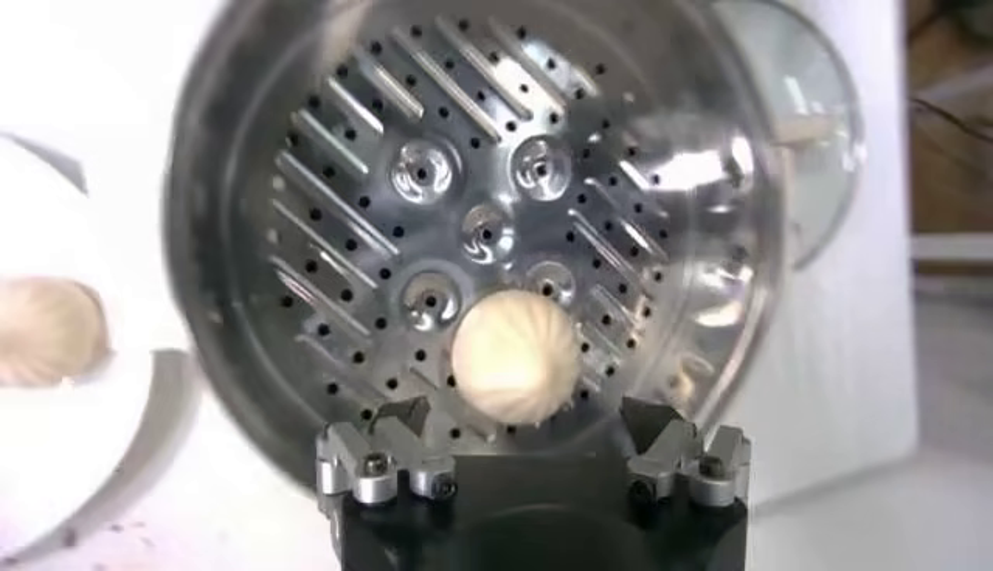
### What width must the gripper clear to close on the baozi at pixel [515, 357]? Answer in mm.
72

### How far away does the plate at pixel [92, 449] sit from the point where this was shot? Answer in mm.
357

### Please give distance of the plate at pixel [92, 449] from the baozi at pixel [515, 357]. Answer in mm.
320

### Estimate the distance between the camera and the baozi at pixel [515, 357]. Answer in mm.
269

